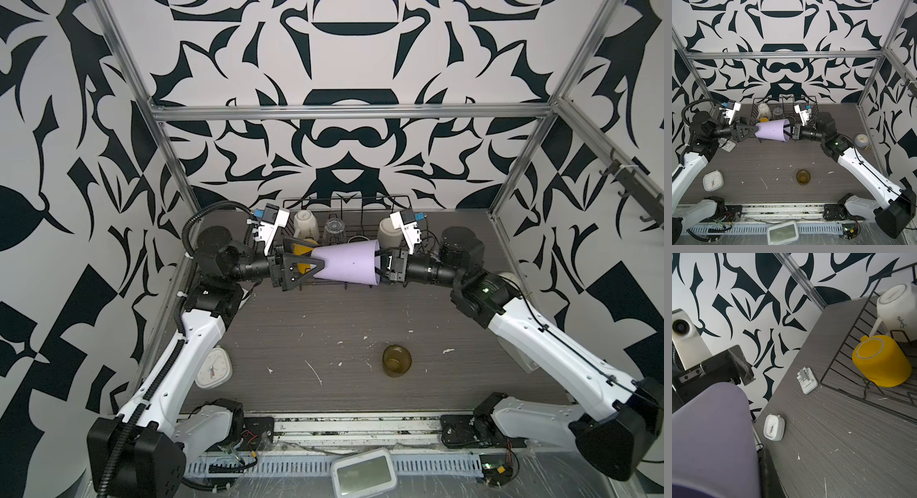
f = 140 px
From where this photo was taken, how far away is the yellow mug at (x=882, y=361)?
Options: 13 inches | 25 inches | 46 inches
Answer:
13 inches
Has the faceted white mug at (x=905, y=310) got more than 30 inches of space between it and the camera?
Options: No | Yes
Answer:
No
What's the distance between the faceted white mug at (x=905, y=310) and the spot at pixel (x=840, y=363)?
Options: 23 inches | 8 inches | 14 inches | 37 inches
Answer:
8 inches
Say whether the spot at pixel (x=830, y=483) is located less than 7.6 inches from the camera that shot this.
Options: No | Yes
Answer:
No
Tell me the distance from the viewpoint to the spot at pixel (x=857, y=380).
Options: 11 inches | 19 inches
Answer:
19 inches
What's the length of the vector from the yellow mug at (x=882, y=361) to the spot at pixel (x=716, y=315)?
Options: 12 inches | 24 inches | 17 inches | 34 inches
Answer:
24 inches
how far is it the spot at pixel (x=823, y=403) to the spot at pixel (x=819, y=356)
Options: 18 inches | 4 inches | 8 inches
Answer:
8 inches
